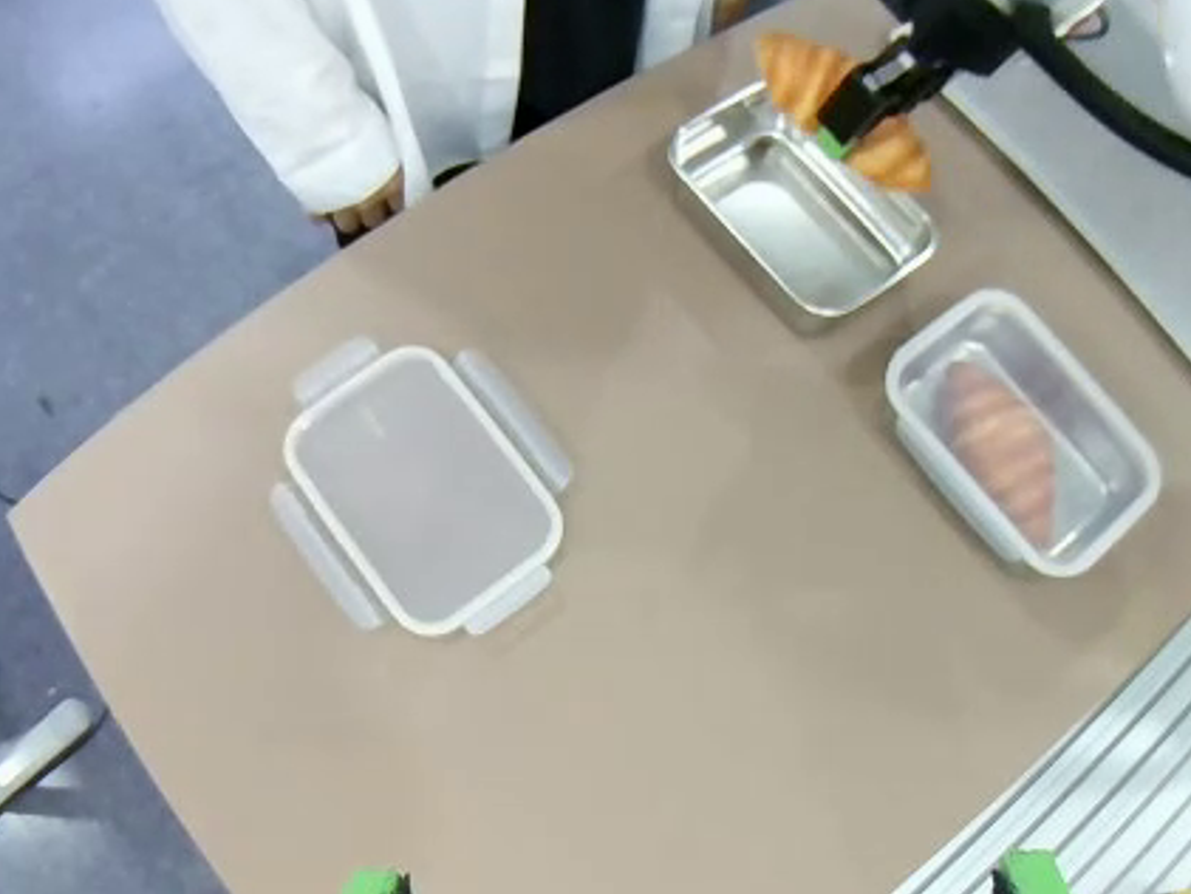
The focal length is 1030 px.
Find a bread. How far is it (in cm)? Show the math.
Pixel: (997, 431)
Opposite edges: (945, 373), (1054, 506)
Span in pixels = √((1054 − 945)² + (506 − 373)²) = 172 px
True span ≈ 12.5 cm
Distance = focal length × true span / span in pixels = 1030 × 12.5 / 172 = 74.9 cm
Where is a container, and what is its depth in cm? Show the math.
Pixel: (1104, 473)
Opposite edges: (925, 330), (1113, 545)
Span in pixels = √((1113 − 925)² + (545 − 330)²) = 286 px
True span ≈ 19.4 cm
Distance = focal length × true span / span in pixels = 1030 × 19.4 / 286 = 69.9 cm
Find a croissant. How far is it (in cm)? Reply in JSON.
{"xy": [802, 72], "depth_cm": 58.2}
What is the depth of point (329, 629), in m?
0.644
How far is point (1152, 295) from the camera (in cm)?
76.1
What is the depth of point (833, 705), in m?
0.671
